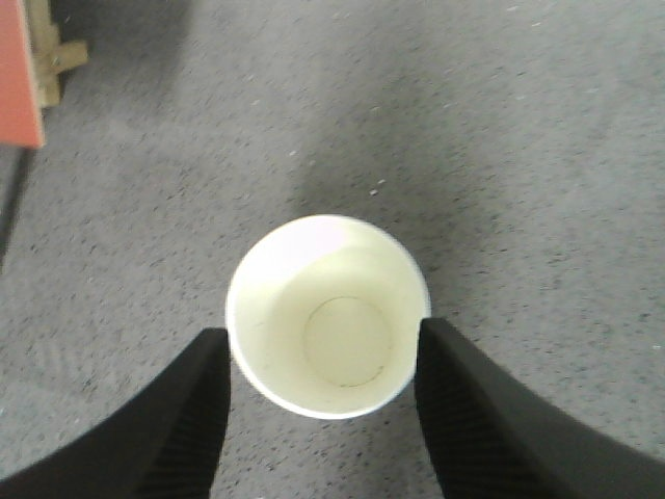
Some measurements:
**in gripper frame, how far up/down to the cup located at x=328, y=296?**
Down 0.096 m.

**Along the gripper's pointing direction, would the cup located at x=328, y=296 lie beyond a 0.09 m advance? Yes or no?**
Yes.

